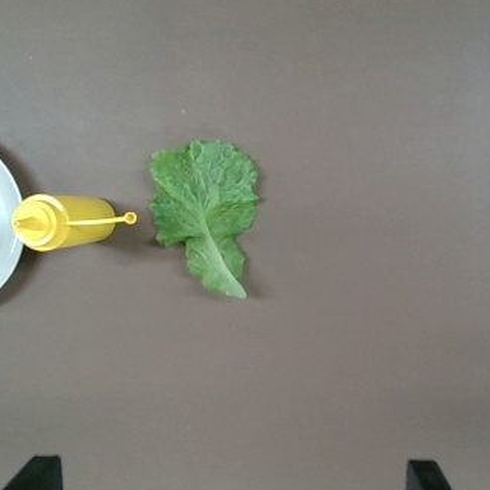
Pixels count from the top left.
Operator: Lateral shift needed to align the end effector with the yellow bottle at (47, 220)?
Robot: 0.174m to the left
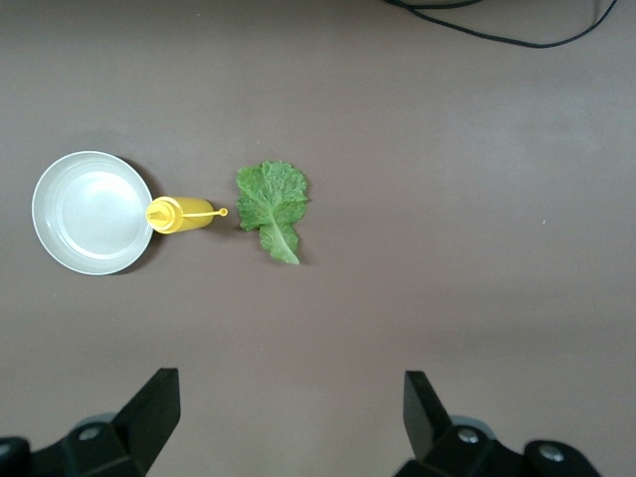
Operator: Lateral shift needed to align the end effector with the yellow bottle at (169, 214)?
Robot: 0.174m to the left
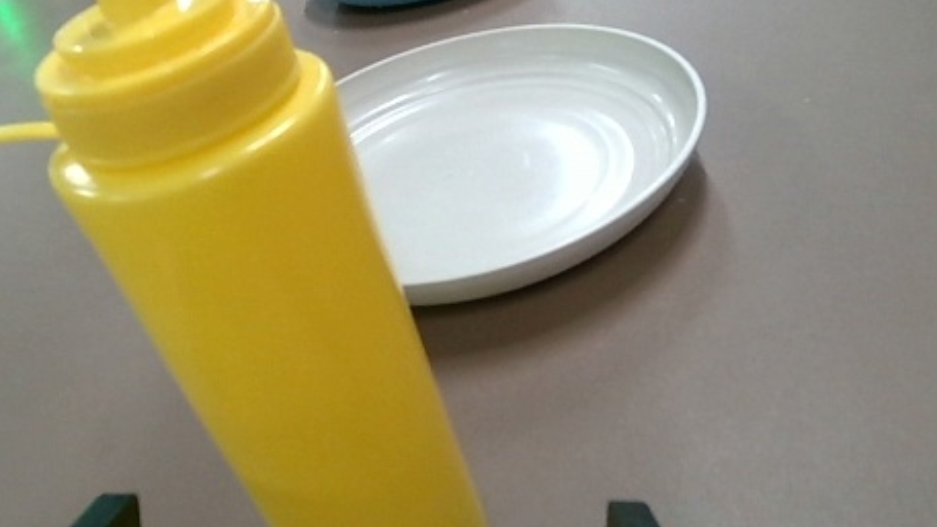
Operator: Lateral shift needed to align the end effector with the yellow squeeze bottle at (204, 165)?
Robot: 0.023m to the left
